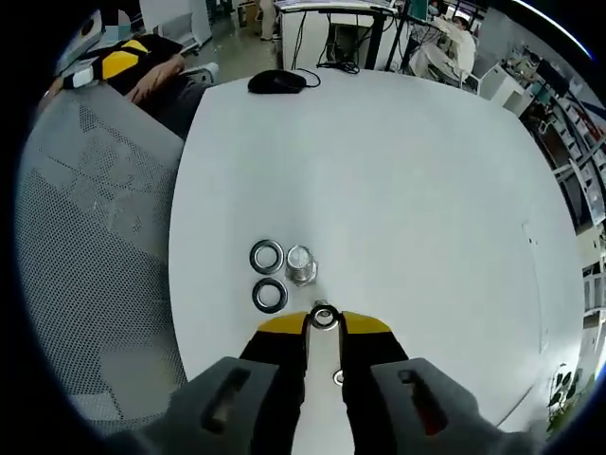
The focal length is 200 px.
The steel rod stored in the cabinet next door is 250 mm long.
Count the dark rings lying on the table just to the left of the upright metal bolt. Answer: Two rings
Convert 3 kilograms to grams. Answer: 3000 grams
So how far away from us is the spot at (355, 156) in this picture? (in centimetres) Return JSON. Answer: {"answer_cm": 25.2}
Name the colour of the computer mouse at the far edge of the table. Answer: The computer mouse is black.
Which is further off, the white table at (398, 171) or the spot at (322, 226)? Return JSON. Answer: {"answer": "white table at (398, 171)"}
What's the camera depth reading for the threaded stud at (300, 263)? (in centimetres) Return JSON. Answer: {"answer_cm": 13.1}
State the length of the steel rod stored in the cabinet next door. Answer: 250 mm
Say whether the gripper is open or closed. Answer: The gripper is mostly closed, with only a narrow gap between its fingertips.
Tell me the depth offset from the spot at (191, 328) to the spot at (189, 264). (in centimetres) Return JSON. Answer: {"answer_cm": 2.6}
